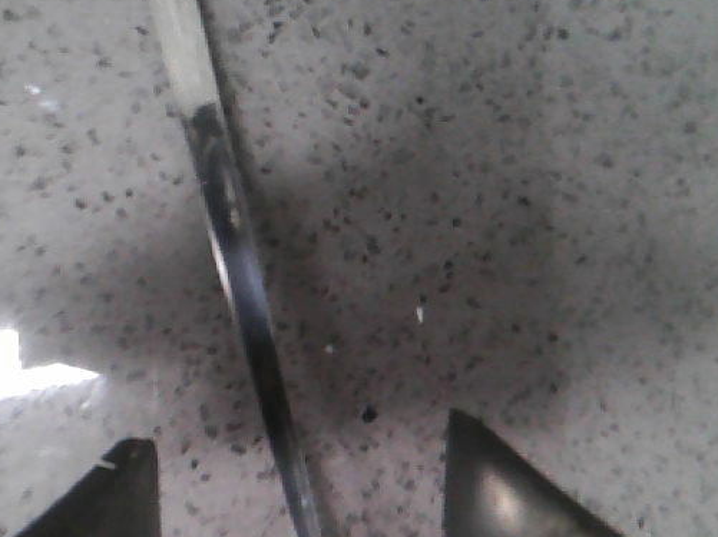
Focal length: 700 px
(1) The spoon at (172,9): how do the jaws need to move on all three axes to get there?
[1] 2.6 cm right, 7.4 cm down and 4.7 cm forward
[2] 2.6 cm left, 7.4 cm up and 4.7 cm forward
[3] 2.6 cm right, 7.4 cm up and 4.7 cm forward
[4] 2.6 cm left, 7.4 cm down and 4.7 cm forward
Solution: [2] 2.6 cm left, 7.4 cm up and 4.7 cm forward
